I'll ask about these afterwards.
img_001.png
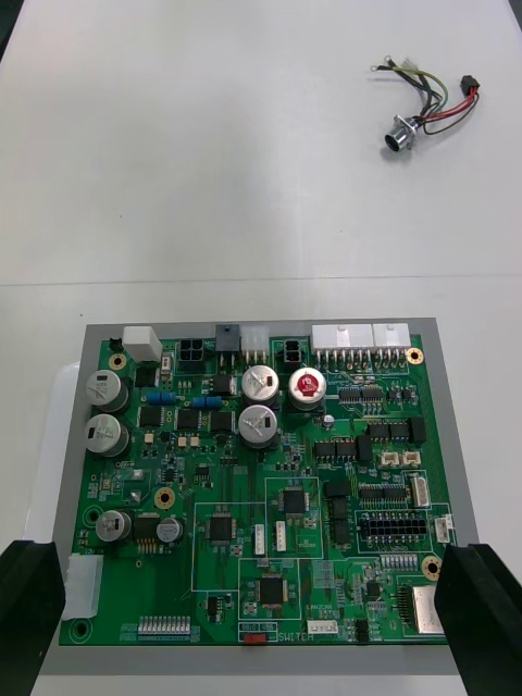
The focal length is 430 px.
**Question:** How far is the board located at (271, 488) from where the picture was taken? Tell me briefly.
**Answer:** About 20.1 cm from the camera.

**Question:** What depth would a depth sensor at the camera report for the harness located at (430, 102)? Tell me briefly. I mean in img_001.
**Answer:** Approximately 52.0 cm.

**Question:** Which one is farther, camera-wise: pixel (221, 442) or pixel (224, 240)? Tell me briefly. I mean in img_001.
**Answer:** The farther one is pixel (224, 240).

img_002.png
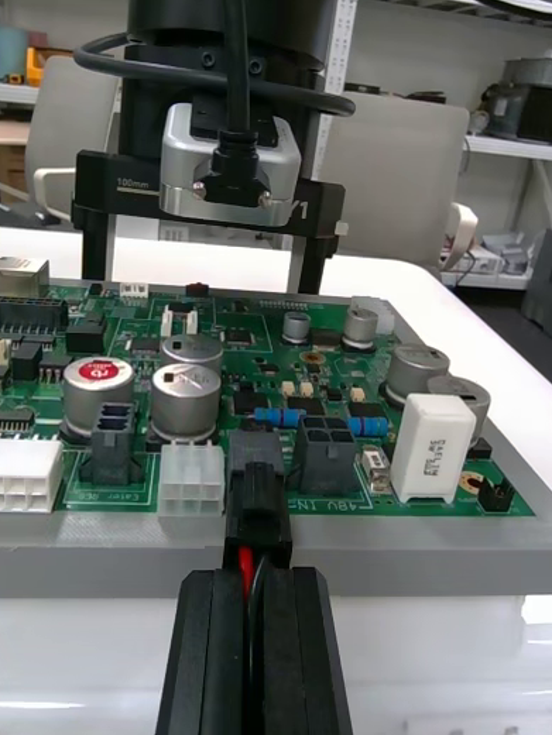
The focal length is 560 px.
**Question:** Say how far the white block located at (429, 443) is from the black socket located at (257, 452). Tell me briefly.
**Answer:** Estimated: 4.0 cm.

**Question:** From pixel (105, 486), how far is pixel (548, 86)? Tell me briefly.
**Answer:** My estimate is 305.3 cm.

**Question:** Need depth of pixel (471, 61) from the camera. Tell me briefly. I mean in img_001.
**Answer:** Estimated at 55.8 cm.

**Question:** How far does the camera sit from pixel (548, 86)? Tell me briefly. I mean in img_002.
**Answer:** It's roughly 252.7 cm from the lens.

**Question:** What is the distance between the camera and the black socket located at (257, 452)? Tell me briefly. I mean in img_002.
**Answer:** Depth: 13.1 cm.

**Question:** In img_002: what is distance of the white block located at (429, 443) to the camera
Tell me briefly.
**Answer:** I'd say 13.1 cm.

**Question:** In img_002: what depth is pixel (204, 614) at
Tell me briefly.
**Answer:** Estimated at 9.5 cm.

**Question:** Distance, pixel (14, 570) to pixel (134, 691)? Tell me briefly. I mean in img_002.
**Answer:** Around 4.5 cm.

